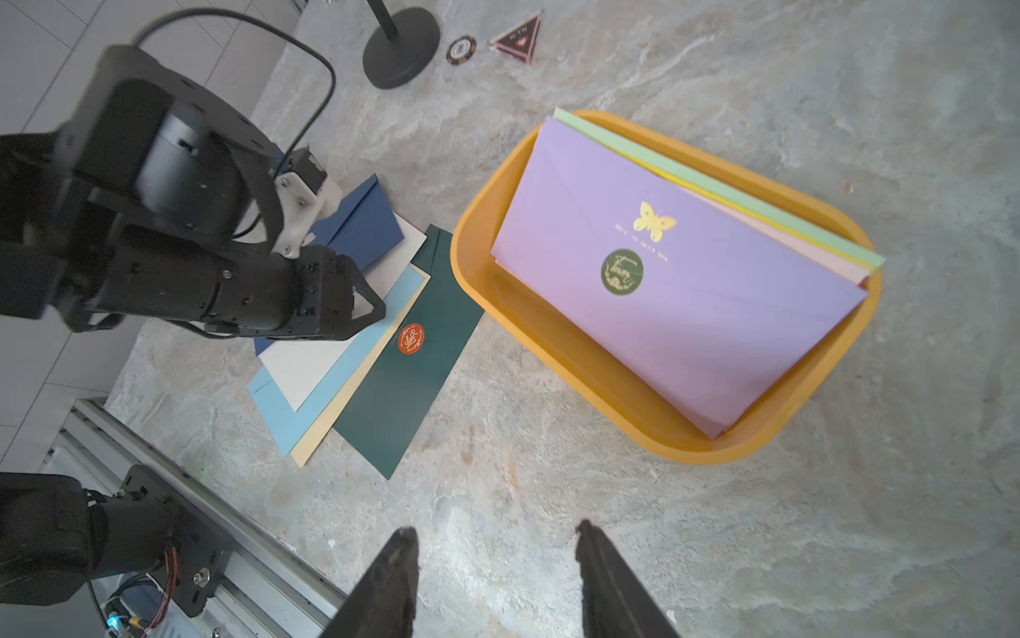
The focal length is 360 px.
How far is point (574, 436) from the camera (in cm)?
27.9
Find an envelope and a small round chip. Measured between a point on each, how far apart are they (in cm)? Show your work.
Envelope: at (699, 300), depth ≈ 21.9 cm
Small round chip: at (462, 49), depth ≈ 46.3 cm
Gap in the image plane ≈ 36.8 cm
Depth gap = 46.3 − 21.9 = 24.4 cm
Straight-line distance = √(gap in the image plane² + depth gap²) = √(36.8² + 24.4²) = 44.2 cm
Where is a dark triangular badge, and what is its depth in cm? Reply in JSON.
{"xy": [515, 43], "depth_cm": 43.2}
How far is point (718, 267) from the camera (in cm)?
21.0
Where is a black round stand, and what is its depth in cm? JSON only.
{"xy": [401, 45], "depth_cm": 48.7}
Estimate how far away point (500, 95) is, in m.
0.416
